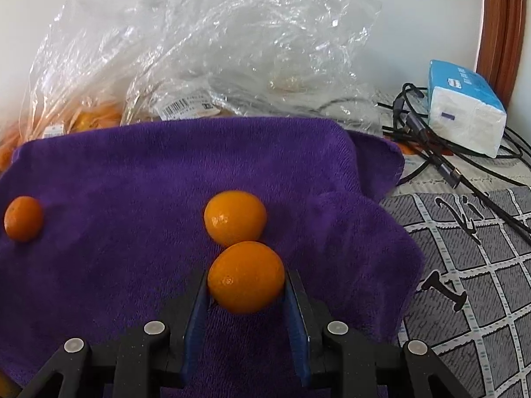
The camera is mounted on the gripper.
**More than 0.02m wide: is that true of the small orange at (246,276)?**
Yes

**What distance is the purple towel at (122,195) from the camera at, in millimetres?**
198mm

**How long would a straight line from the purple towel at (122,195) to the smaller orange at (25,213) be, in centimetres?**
8.9cm

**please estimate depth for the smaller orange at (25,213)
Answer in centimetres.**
16.6cm

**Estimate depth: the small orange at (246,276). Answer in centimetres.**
10.2cm

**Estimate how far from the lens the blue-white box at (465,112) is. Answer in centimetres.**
18.6cm

